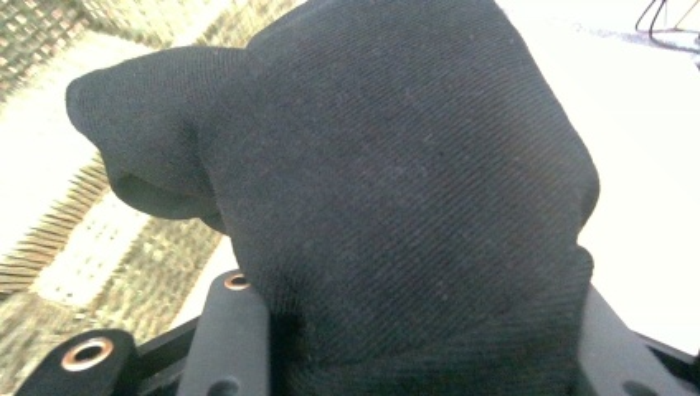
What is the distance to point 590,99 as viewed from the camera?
0.953 feet

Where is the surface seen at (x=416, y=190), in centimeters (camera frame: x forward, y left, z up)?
(6.1, -1.1, 0.1)

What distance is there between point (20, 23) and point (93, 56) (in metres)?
0.055

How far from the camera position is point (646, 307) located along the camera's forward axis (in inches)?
8.49

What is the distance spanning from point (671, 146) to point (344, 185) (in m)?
0.317

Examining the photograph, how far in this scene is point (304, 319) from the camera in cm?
6.5

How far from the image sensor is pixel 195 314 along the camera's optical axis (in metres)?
0.227

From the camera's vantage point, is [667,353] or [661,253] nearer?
[667,353]

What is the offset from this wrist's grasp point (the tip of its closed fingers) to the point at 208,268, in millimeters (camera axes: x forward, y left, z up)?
(128, 103, -41)

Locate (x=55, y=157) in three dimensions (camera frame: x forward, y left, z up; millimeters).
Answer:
(286, 236, 32)

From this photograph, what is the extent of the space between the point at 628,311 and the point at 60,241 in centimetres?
37.7

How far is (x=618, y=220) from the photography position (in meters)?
0.242

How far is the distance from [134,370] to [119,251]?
0.131 metres

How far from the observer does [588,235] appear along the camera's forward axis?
0.239 m

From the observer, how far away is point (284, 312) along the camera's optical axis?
0.068m

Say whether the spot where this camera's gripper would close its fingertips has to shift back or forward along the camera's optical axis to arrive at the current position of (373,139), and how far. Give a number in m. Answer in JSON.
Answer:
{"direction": "back", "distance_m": 0.048}

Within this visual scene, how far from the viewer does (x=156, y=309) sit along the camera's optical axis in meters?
0.208

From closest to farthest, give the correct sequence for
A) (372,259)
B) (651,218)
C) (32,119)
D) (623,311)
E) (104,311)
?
1. (372,259)
2. (104,311)
3. (623,311)
4. (651,218)
5. (32,119)

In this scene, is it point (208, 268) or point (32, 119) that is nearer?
point (208, 268)

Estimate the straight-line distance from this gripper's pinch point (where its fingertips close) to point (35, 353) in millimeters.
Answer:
154

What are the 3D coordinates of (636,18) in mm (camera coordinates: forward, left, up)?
(329, -265, 165)

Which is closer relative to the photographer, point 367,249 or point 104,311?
point 367,249

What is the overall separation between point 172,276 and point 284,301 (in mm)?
175

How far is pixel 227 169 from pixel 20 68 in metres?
0.386

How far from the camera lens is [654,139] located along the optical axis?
0.269 meters

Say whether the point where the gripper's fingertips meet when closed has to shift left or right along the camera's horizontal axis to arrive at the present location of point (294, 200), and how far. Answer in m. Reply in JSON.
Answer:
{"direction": "left", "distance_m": 0.019}

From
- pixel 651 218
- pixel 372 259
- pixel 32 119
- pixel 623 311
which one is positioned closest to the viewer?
pixel 372 259
